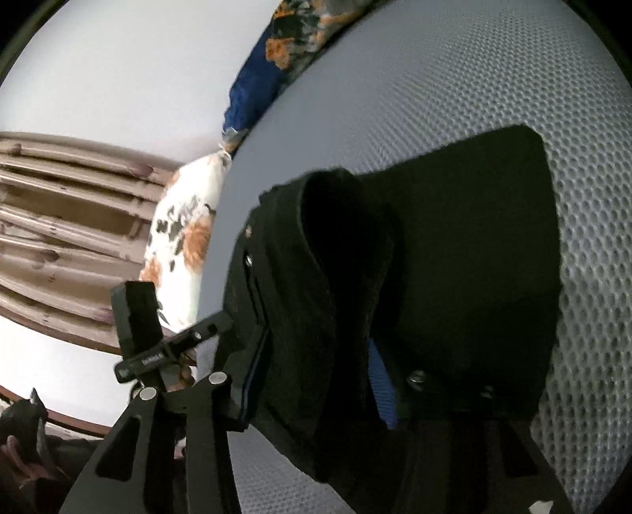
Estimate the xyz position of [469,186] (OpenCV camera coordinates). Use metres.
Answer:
(0.074, -0.039, 0.097)

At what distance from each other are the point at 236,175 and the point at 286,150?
29.7cm

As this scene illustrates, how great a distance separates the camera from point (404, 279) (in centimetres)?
11.8

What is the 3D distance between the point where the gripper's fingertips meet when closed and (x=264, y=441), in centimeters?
16.2

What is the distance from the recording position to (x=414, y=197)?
0.12 meters

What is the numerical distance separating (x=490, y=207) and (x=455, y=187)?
0.070ft

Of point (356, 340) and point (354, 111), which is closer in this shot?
point (356, 340)

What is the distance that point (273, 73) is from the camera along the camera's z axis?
36.9 centimetres

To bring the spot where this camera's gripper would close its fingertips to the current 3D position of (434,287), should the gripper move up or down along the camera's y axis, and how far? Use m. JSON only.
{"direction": "up", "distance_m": 0.027}

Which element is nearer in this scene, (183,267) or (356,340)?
(356,340)

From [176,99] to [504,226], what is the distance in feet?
2.94

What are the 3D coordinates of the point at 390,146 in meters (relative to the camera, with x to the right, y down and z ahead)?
(0.053, -0.086, 0.153)

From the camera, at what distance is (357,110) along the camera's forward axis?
0.637 feet

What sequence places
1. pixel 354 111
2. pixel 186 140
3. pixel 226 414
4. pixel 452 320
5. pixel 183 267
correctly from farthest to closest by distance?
pixel 186 140
pixel 183 267
pixel 354 111
pixel 452 320
pixel 226 414

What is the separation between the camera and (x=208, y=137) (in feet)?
2.56

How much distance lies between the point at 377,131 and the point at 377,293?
128mm

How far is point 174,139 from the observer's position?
0.79 metres

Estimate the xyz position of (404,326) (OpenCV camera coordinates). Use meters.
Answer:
(0.043, 0.029, 0.112)

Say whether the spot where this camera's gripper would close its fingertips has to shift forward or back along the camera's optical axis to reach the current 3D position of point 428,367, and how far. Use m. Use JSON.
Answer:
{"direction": "back", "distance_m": 0.032}

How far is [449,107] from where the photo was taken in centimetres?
11.3

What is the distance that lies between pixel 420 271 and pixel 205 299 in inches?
20.96

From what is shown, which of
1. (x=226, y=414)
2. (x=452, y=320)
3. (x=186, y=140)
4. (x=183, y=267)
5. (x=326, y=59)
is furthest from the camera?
(x=186, y=140)

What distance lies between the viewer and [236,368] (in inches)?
3.30

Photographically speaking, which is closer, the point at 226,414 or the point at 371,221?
the point at 226,414

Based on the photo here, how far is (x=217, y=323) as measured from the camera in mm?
228

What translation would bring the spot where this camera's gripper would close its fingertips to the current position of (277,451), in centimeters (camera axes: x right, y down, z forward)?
(-3.6, 13.3, 4.7)
